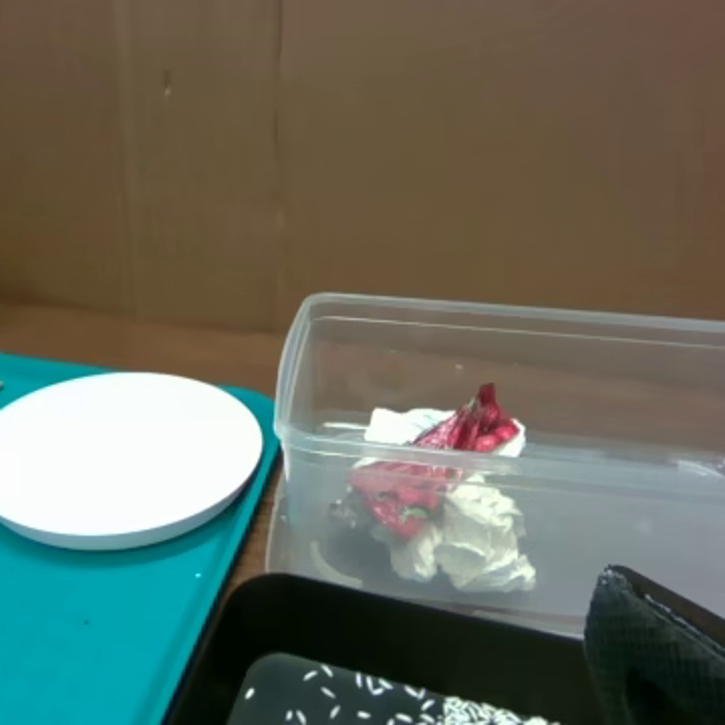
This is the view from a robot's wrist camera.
How much farther forward along the approach axis is the plate at (x=113, y=456) than the fingertips?
Options: 0.154 meters | 1.081 meters | 0.295 meters | 0.565 meters
0.295 meters

The gripper must shift which way to line up with the plate at (x=113, y=456), left or right?
Options: left | right
left

What's the approach-axis offset to the teal tray at (x=87, y=617) from the fingertips?
Options: 0.263 meters | 0.419 meters | 0.668 meters | 0.165 meters
0.165 meters

